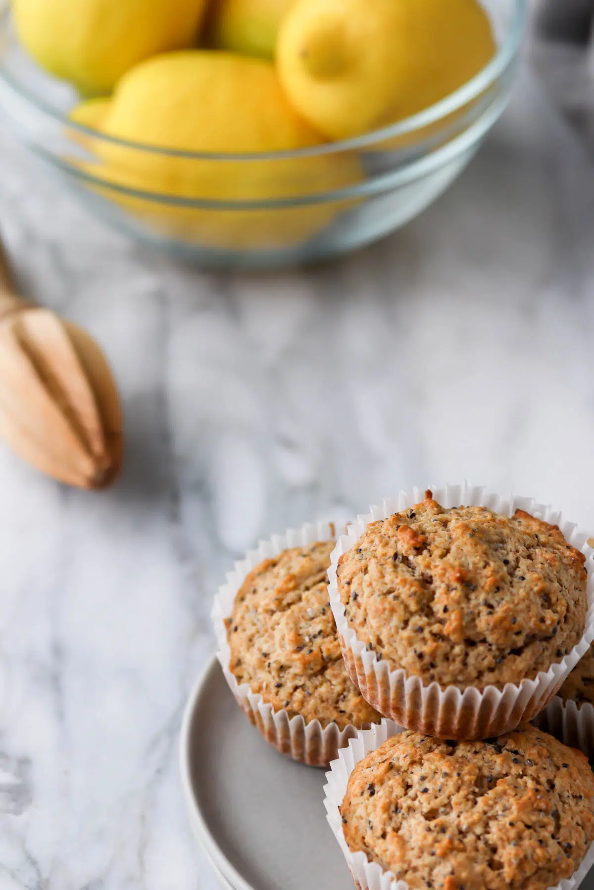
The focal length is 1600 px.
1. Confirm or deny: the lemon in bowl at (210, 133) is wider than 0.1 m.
No.
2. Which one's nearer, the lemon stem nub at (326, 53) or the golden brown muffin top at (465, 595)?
golden brown muffin top
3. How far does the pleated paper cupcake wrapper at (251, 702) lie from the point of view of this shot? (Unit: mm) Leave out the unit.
422
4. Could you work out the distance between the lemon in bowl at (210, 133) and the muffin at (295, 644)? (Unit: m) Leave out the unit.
0.191
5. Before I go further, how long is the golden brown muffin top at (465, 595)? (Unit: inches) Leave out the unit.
2.4
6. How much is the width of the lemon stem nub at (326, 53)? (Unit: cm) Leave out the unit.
1.8
